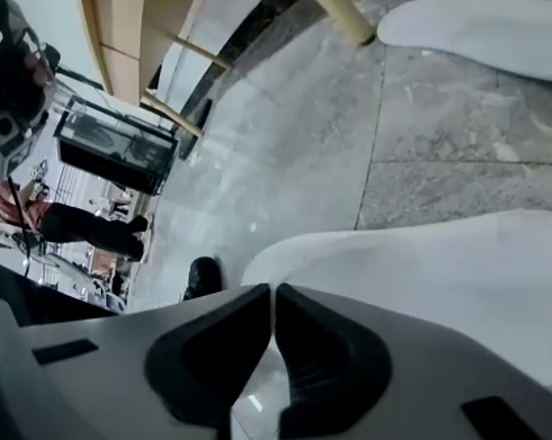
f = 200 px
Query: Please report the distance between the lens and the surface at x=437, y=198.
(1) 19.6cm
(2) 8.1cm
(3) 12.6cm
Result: (3) 12.6cm
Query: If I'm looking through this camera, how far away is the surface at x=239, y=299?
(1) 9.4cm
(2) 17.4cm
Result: (1) 9.4cm
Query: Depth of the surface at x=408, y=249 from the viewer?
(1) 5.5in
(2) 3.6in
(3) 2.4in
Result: (1) 5.5in
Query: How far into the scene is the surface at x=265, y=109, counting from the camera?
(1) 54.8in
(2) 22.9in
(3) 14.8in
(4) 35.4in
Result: (3) 14.8in
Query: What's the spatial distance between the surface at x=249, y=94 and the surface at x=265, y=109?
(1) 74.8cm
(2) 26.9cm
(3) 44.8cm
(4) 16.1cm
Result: (4) 16.1cm
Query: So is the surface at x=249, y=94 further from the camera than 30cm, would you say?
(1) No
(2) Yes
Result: (2) Yes
